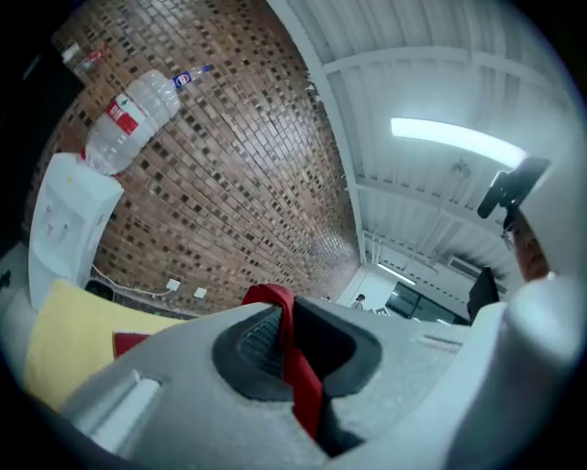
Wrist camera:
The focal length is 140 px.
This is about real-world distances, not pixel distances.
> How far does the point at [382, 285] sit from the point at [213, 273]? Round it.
4.7 m.
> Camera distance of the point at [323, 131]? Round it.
1.2 m.
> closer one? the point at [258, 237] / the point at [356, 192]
The point at [258, 237].
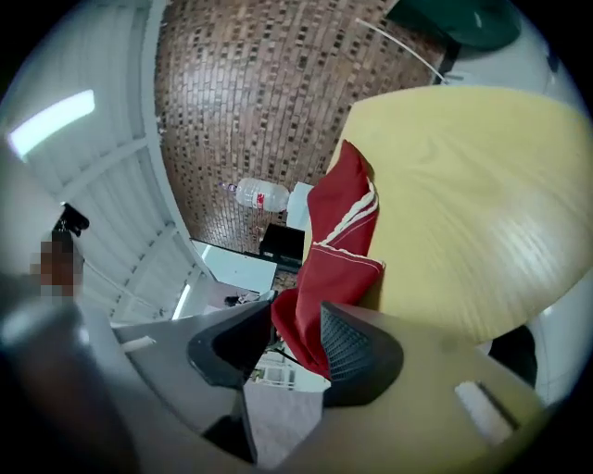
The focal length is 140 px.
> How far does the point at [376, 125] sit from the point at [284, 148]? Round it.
1.0 m.
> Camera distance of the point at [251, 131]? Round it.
1.0 m.
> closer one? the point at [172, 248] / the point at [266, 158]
The point at [266, 158].
